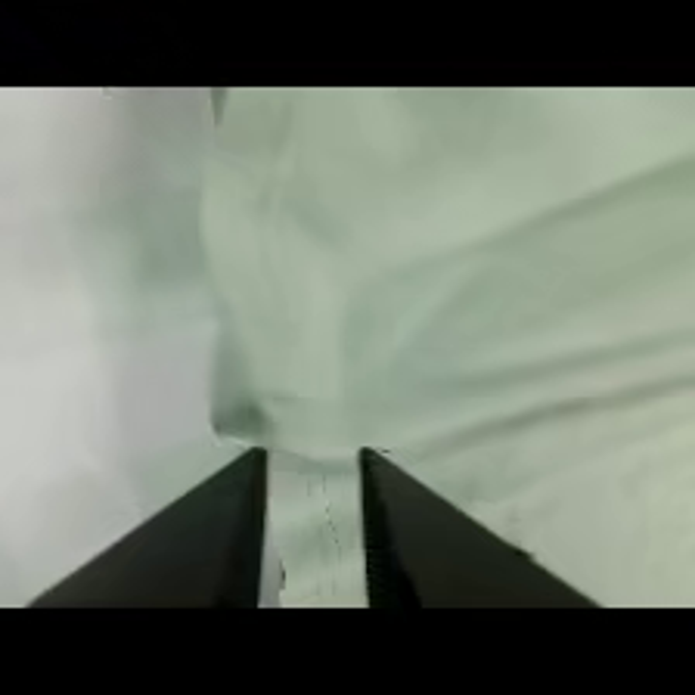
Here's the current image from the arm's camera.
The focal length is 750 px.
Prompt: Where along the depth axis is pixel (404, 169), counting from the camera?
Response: Roughly 21.7 cm.

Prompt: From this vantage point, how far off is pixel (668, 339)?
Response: Roughly 28.1 cm.

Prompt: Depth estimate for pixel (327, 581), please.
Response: Roughly 26.3 cm.

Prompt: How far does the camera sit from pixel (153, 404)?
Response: Roughly 21.3 cm.

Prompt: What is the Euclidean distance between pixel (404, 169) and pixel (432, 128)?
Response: Roughly 1.4 cm.

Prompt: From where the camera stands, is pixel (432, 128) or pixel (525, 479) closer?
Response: Pixel (432, 128).

